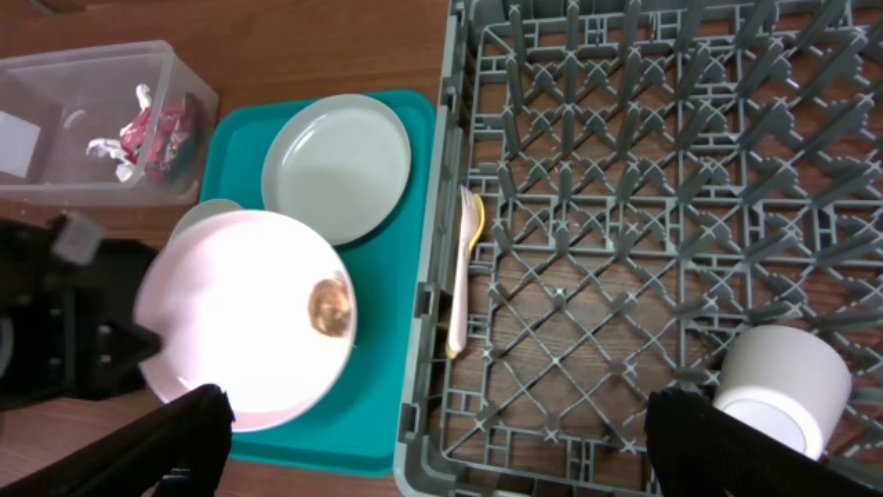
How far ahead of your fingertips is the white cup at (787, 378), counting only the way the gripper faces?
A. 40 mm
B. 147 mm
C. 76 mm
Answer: B
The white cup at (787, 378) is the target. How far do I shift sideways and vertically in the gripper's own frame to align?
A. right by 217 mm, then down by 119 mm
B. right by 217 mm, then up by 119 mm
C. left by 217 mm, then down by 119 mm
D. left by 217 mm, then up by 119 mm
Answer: A
